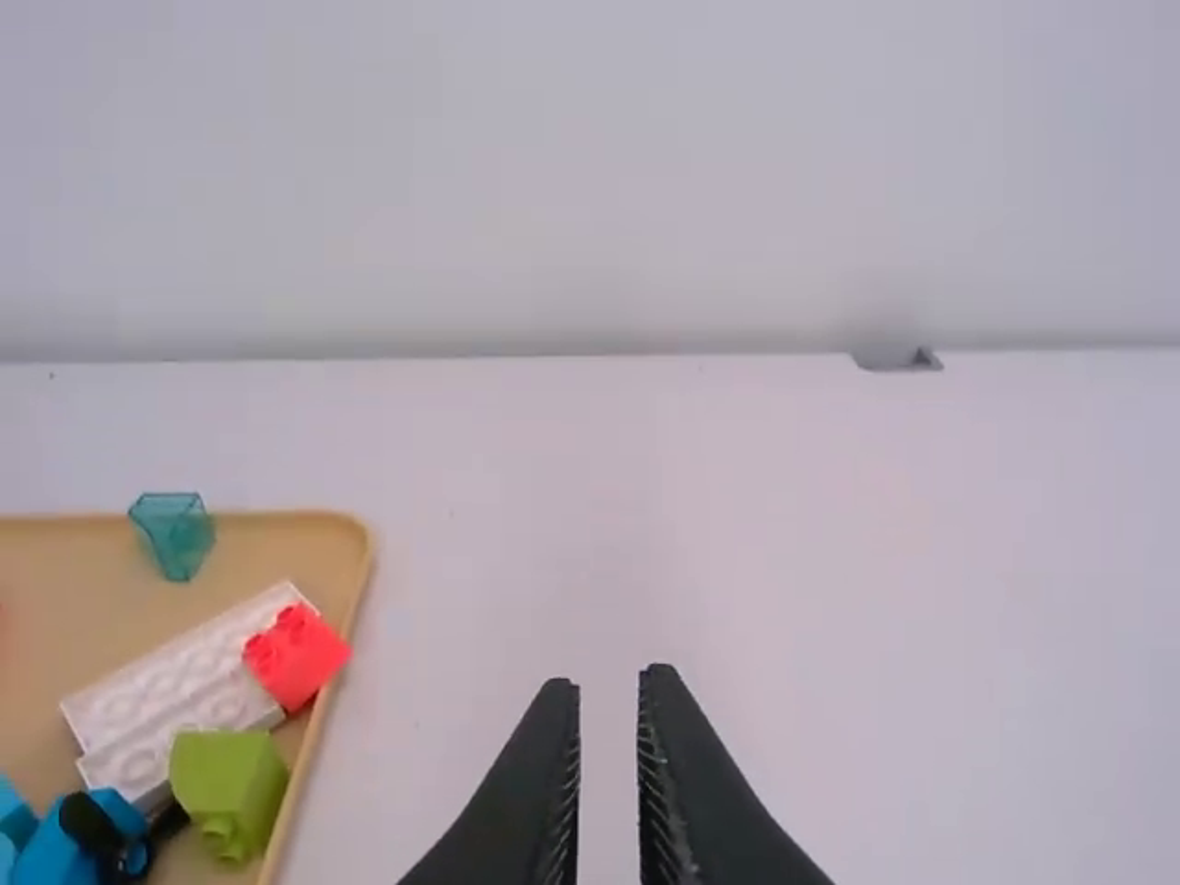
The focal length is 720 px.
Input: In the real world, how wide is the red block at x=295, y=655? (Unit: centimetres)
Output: 3.5
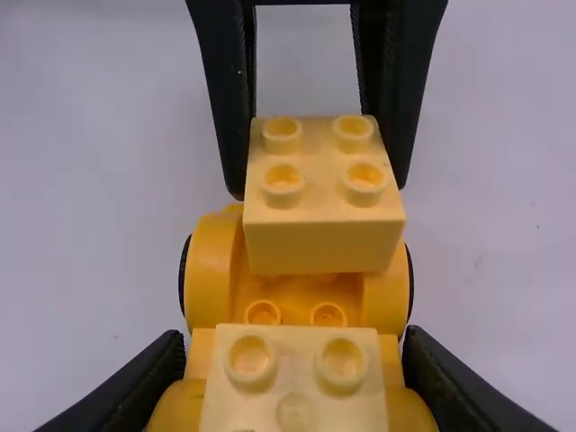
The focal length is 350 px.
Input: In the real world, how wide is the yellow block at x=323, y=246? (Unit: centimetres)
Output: 3.1
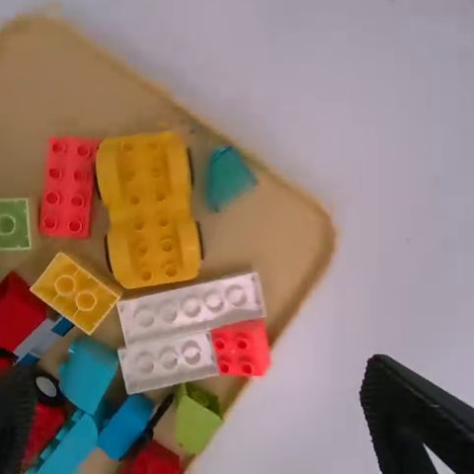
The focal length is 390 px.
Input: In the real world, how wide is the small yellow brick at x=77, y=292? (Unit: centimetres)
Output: 5.0
